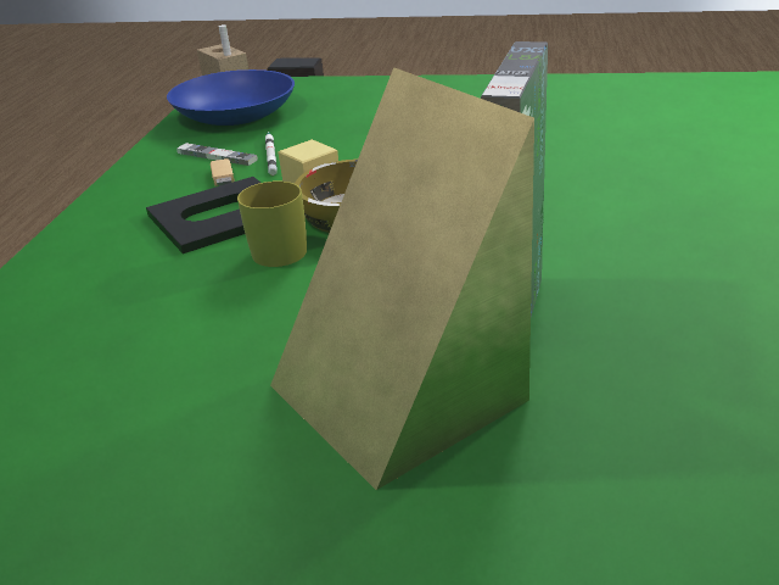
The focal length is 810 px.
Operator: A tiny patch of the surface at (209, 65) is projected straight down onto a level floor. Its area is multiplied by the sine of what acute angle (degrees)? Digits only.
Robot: 0
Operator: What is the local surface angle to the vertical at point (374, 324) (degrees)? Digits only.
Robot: 32
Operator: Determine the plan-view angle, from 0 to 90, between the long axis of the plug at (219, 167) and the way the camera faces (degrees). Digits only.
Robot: 12
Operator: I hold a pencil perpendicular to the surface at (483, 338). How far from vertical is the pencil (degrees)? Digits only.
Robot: 90
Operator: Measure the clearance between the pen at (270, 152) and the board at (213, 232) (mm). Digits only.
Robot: 20
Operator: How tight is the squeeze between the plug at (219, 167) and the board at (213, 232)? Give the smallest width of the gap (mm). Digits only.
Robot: 8
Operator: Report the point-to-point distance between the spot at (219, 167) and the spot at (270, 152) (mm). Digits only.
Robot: 57
